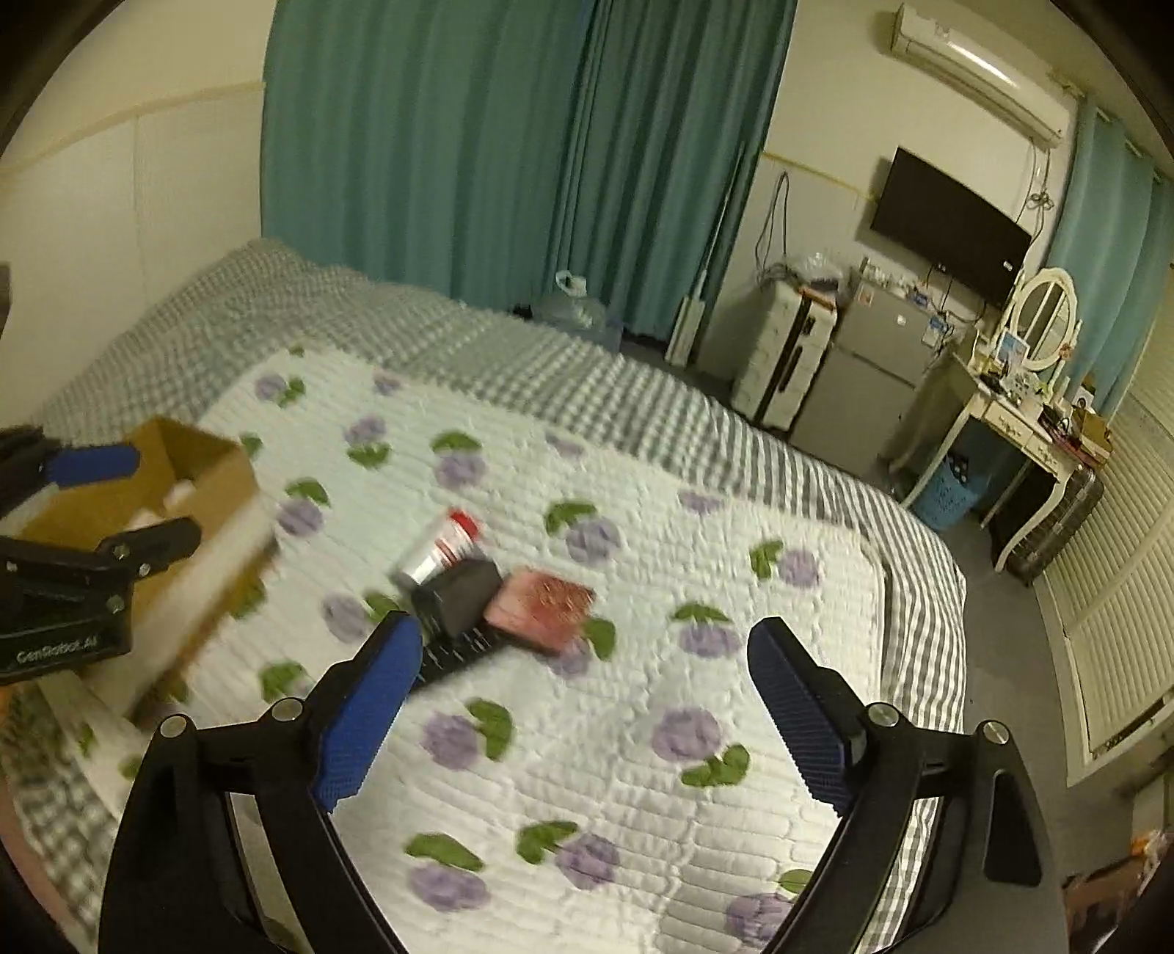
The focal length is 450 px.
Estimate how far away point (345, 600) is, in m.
0.323
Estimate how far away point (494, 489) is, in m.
0.414
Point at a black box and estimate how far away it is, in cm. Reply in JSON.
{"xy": [461, 593], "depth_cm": 31.9}
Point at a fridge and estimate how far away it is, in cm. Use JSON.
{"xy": [872, 360], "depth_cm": 142.6}
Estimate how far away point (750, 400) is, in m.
1.725
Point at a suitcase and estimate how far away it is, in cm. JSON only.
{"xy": [785, 352], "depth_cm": 154.9}
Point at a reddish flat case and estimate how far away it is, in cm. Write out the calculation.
Location: (541, 601)
Opposite edges: (500, 588), (582, 628)
Size in the image = √((582 - 500)² + (628 - 588)²) = 91 px
Real size ≈ 7.1 cm
Depth = focal length · real size / size in the image = 450 · 7.1 / 91 = 35.1 cm
